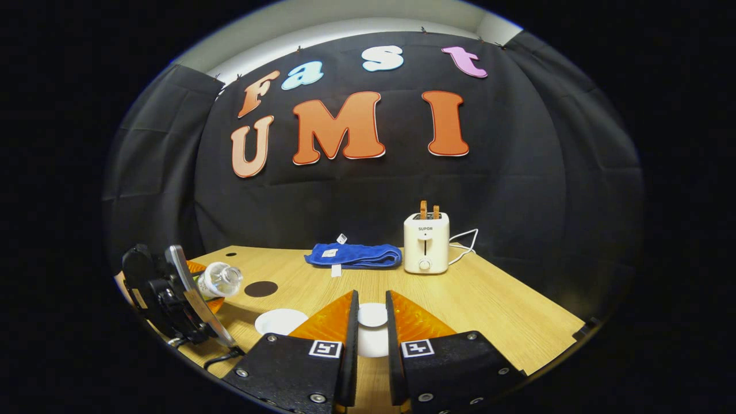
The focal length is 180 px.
1. Point to the towel, then give the depth in centimeters.
(353,255), 56.0 centimetres
2. Find the toaster. Give the pixel, then the depth in centimeters.
(425,244), 41.5 centimetres
